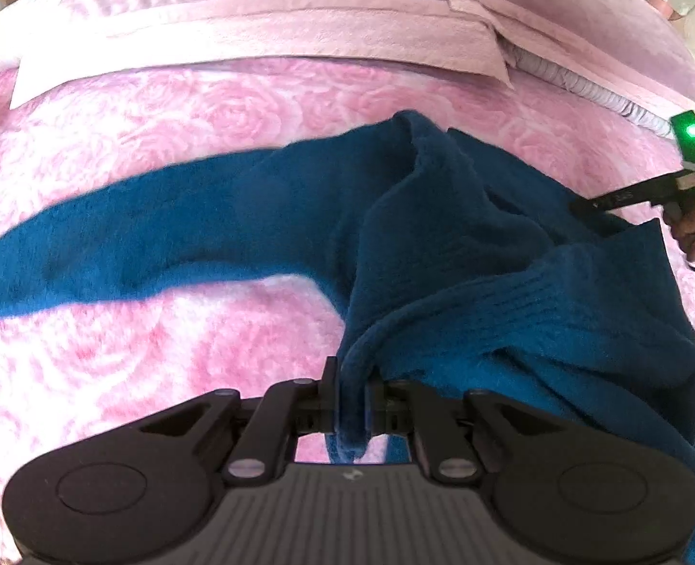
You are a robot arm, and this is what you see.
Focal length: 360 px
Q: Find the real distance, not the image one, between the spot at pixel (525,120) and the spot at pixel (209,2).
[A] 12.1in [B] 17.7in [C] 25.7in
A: [B] 17.7in
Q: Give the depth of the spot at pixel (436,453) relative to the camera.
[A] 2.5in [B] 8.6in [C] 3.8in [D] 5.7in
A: [A] 2.5in
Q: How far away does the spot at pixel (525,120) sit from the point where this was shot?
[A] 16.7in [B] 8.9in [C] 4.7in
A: [A] 16.7in
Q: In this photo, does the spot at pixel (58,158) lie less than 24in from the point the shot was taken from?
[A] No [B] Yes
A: [B] Yes
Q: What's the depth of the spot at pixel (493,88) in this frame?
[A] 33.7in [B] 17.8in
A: [B] 17.8in
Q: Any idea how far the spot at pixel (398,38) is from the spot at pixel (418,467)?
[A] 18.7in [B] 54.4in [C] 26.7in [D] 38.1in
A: [A] 18.7in
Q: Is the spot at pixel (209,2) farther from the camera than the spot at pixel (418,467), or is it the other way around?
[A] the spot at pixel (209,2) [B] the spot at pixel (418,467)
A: [A] the spot at pixel (209,2)
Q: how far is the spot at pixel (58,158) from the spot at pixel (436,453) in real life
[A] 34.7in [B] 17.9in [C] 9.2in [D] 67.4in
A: [B] 17.9in
